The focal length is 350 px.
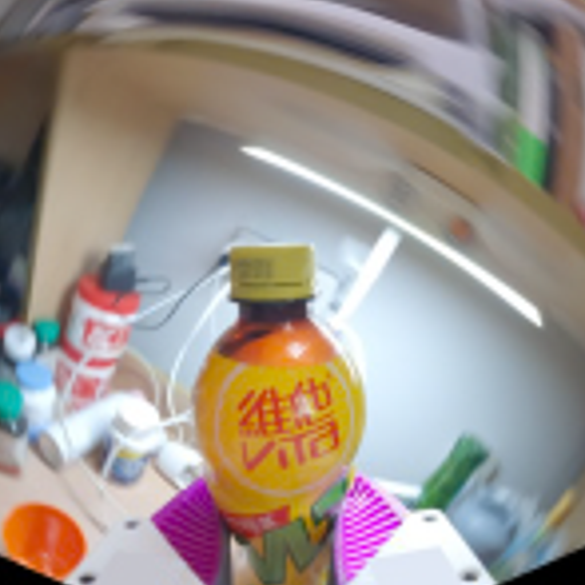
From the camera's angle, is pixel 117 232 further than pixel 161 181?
No

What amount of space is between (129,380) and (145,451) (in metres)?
0.196

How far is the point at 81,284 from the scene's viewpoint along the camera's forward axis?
0.420 metres

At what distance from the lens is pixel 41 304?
402mm

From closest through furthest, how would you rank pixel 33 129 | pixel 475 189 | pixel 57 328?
pixel 475 189 < pixel 57 328 < pixel 33 129

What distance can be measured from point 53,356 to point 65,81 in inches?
15.01

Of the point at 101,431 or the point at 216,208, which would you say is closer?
the point at 101,431

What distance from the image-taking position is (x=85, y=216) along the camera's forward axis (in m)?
0.412

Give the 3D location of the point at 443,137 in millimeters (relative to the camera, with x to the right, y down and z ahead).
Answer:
(89, -94, 177)

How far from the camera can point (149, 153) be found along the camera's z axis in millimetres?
464

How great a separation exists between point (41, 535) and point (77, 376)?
27.2cm

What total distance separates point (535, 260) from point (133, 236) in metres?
0.669

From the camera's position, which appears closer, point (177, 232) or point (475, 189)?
point (475, 189)

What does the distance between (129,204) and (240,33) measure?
0.384 meters

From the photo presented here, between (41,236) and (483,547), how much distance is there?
64.0cm

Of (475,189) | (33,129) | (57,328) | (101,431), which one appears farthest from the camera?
(33,129)

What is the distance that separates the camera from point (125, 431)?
1.095ft

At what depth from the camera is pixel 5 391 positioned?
0.821 feet

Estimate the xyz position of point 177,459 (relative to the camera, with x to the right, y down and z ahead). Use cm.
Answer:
(-15.3, 21.8, 40.3)

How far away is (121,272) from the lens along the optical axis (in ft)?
1.407

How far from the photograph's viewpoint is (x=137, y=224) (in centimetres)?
64.3

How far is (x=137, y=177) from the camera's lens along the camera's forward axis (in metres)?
0.473

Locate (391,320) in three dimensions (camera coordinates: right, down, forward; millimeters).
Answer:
(166, 44, 563)
